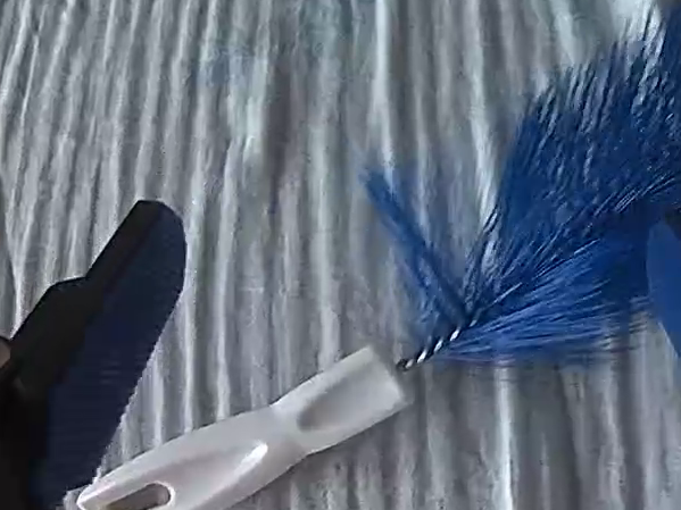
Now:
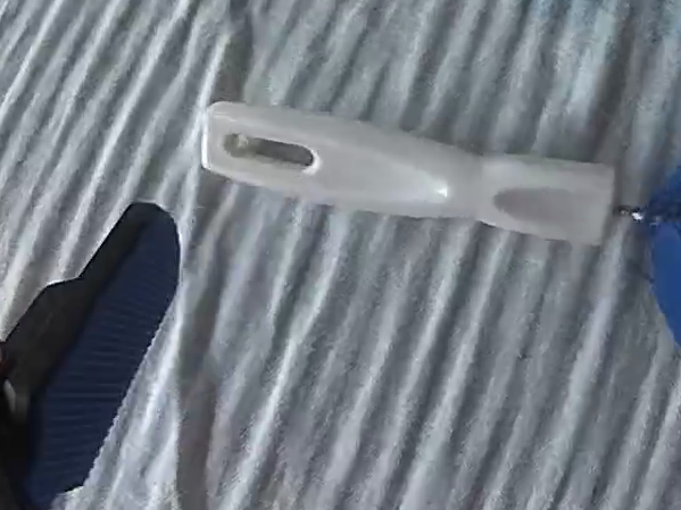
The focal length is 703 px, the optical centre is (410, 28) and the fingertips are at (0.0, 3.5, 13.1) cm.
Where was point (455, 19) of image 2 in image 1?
[140, 114]
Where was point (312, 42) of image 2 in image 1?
[41, 172]
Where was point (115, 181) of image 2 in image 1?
out of view
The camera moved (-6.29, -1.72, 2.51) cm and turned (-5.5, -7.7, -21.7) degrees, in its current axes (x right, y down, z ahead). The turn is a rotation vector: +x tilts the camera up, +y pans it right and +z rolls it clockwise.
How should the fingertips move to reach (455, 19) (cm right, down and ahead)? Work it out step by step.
Same point in image 1: (140, 114)
Lens distortion: too large to triangulate
Estimated depth ≈ 17.3 cm
Right of the camera = (x - centre x) * depth / focal length = (455 - 410) * 17.3 / 703 = 1.1 cm
Down from the camera = (y - centre y) * depth / focal length = (19 - 28) * 17.3 / 703 = -0.2 cm
Offset = (right, down, depth) - fingertips = (1.1, -0.2, 17.3) - (0.0, 3.5, 13.1) = (1.1, -3.7, 4.2) cm
Between the fingers? no
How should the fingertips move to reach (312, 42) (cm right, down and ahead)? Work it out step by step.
Same point in image 1: (41, 172)
Lens distortion: too large to triangulate
Estimated depth ≈ 17.0 cm
Right of the camera = (x - centre x) * depth / focal length = (312 - 410) * 17.0 / 703 = -2.4 cm
Down from the camera = (y - centre y) * depth / focal length = (42 - 28) * 17.0 / 703 = 0.3 cm
Offset = (right, down, depth) - fingertips = (-2.4, 0.3, 17.0) - (0.0, 3.5, 13.1) = (-2.4, -3.2, 3.9) cm
Between the fingers? no
